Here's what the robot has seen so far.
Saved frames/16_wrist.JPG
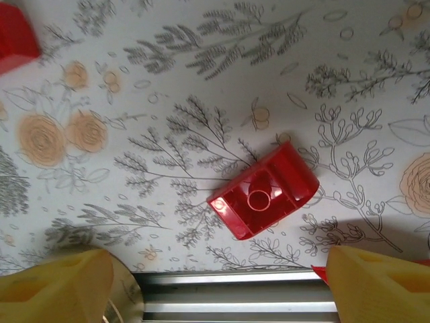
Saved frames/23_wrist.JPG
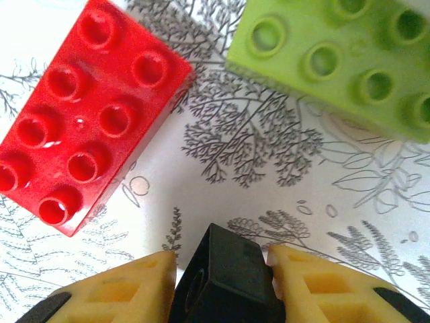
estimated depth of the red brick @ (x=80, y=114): 0.072 m.
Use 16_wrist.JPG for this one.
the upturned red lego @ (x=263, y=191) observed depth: 0.143 m.
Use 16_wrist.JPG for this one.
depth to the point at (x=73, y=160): 0.191 m.
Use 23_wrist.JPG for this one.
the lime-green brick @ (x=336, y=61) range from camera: 0.068 m.
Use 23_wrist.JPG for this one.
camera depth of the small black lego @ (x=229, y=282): 0.068 m.
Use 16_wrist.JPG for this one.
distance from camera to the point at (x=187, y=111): 0.164 m.
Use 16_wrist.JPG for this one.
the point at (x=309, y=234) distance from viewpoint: 0.168 m.
